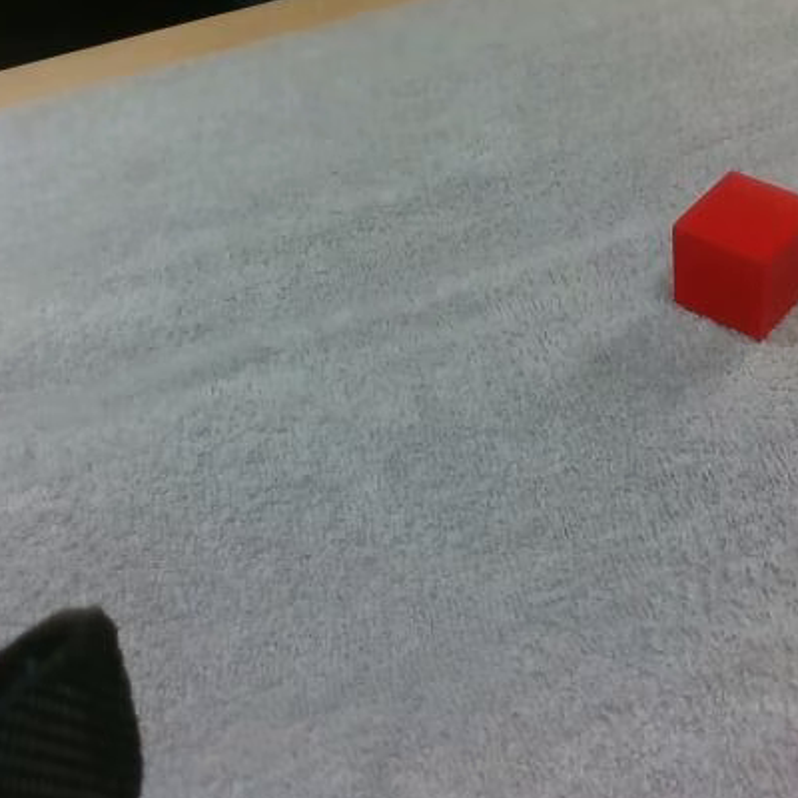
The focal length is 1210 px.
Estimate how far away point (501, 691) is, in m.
0.349
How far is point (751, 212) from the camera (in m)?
0.423
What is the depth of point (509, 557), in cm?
38.1
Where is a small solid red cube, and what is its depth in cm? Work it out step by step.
Location: (749, 242)
Edge pixels: (719, 322), (771, 184)
Span in the image = √((771 - 719)² + (322 - 184)²) = 147 px
True span ≈ 5.2 cm
Distance = focal length · true span / span in the image = 1210 · 5.2 / 147 = 42.8 cm
